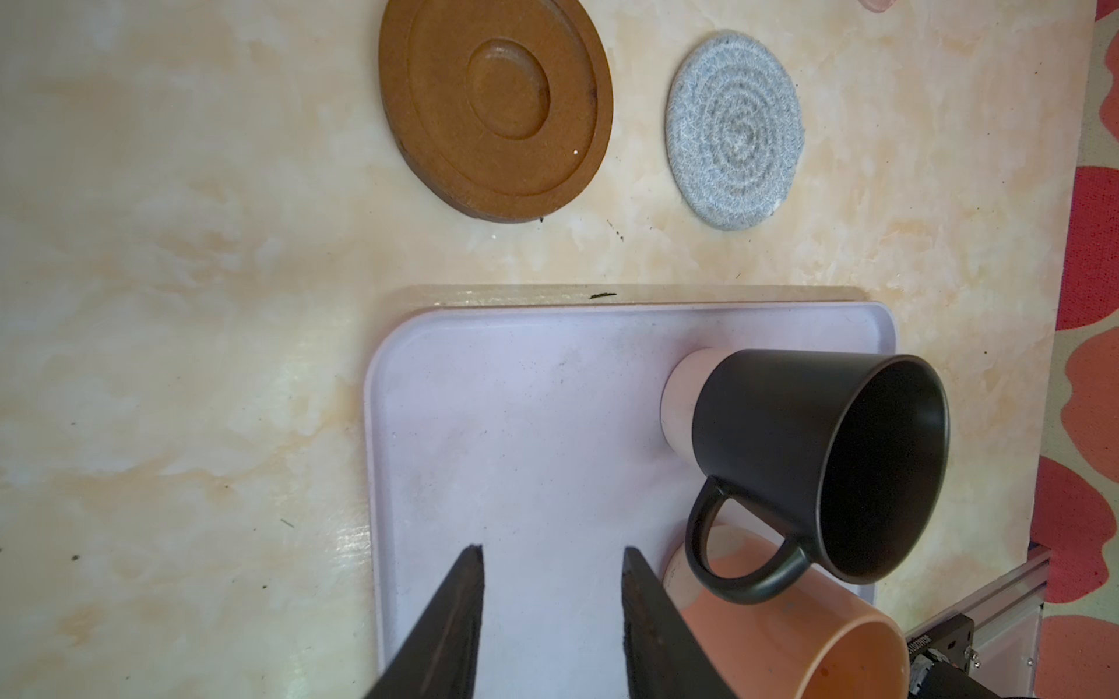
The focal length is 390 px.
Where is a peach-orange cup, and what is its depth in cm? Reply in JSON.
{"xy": [805, 624], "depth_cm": 17.6}
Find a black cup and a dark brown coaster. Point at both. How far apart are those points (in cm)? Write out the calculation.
Black cup: at (817, 447), depth ≈ 14.4 cm
Dark brown coaster: at (493, 109), depth ≈ 18.2 cm
Difference across the image ≈ 18.6 cm
Depth difference = 18.2 − 14.4 = 3.8 cm
Total distance = √(difference across the image² + depth difference²) = √(18.6² + 3.8²) = 19.0 cm
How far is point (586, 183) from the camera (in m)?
0.196
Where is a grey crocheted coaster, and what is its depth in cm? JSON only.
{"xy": [736, 130], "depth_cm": 23.5}
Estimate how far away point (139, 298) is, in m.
0.144
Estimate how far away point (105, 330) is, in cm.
14.1
